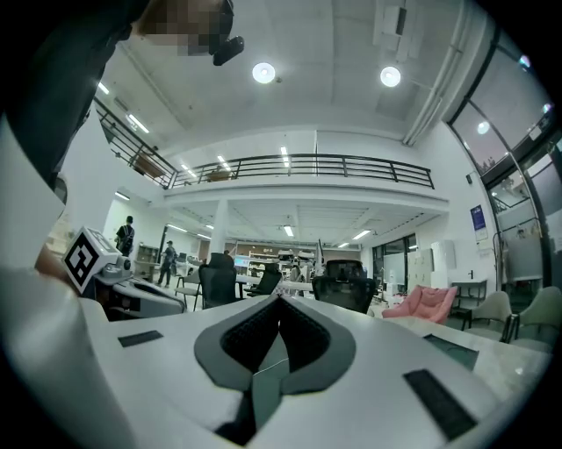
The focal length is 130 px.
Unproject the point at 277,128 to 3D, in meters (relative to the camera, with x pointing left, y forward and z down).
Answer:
(0.111, 3.465, -3.010)

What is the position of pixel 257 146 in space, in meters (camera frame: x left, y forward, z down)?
(0.898, 4.498, -3.088)

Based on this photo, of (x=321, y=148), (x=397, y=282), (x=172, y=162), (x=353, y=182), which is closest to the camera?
(x=353, y=182)

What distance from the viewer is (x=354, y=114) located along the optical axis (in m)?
2.84

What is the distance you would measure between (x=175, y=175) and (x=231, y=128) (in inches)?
97.73

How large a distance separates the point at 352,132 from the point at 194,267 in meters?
8.33

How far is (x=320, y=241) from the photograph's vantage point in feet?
7.35

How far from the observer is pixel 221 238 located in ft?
8.21

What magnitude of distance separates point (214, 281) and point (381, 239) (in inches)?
234.98

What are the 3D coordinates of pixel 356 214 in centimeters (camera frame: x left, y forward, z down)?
(-205.9, 338.1, -37.0)

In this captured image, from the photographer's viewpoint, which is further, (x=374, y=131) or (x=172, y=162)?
(x=172, y=162)

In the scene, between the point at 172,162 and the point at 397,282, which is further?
the point at 172,162

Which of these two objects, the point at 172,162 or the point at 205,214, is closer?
the point at 205,214

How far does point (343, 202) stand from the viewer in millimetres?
2418

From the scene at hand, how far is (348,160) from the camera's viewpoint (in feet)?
9.30

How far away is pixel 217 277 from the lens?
1296 millimetres

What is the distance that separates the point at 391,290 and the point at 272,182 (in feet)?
17.09

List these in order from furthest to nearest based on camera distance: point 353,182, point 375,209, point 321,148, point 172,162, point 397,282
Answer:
point 172,162, point 397,282, point 321,148, point 375,209, point 353,182

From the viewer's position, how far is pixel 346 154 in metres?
3.01

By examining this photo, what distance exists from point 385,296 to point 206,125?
348.44 inches

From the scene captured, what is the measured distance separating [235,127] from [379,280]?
7801mm

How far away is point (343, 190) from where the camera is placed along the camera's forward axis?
2.40 metres

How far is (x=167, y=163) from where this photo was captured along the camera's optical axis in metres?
3.16
